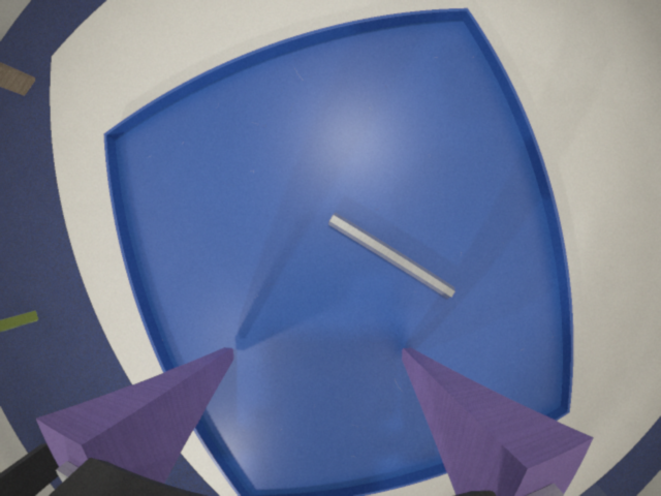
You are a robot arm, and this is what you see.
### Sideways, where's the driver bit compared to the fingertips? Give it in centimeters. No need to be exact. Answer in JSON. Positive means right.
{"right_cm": 4}

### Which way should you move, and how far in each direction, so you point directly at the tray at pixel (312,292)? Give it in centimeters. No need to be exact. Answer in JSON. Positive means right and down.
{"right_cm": 0, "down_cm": -4}

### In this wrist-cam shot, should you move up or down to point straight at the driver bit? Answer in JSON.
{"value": "up"}

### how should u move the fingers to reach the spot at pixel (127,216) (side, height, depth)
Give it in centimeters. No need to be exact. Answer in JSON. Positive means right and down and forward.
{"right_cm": -13, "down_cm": -8, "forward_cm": 1}

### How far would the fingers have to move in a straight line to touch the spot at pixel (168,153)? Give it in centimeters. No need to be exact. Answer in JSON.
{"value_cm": 16}

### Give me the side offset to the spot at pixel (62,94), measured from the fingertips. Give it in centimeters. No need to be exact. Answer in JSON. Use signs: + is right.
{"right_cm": -26}

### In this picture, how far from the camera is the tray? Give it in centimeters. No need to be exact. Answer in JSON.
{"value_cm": 16}

